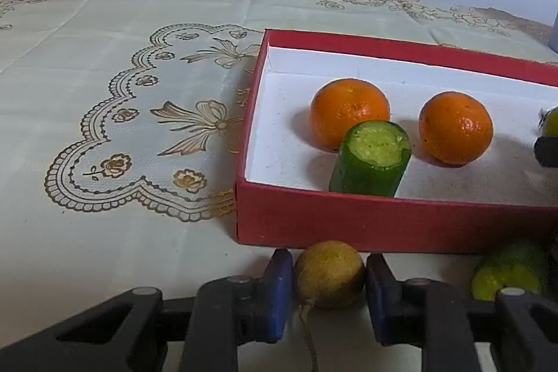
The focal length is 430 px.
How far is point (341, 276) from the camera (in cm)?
14.5
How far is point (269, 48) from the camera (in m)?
0.319
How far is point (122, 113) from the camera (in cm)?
25.7
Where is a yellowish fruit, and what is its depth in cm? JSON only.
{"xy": [329, 273], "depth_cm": 14.5}
